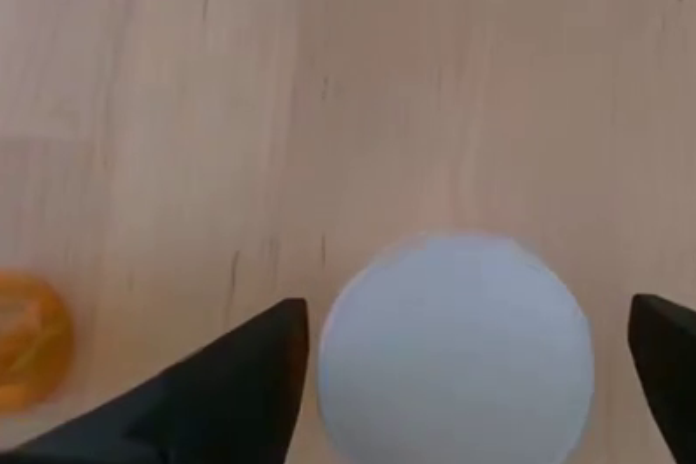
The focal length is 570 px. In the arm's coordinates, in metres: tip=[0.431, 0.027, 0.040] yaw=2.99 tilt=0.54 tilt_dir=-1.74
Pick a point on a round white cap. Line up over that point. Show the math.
Round white cap: pixel (455, 372)
Where the gripper would land: (478, 323)
Offset right in the picture ≈ -0.006 m
Offset up in the picture ≈ -0.007 m
Picture right, in the arm's axes = (cos(yaw), sin(yaw)) = (cos(2.99), sin(2.99)) = (-0.989, 0.151)
Picture up, in the arm's axes = (-sin(yaw), cos(yaw)) = (-0.151, -0.989)
Move = offset right × picture right + offset up × picture up = -0.006 × (-0.989, 0.151) + (-0.007) × (-0.151, -0.989) = (0.007, 0.006) m
Goal = tip + move = (0.431, 0.027) + (0.007, 0.006) = (0.438, 0.033) m
Distance to move = √(0.007² + 0.006²) = 0.009 m
Lined up to begin with (within 0.02 m)? 0.009 < 0.02, so yes
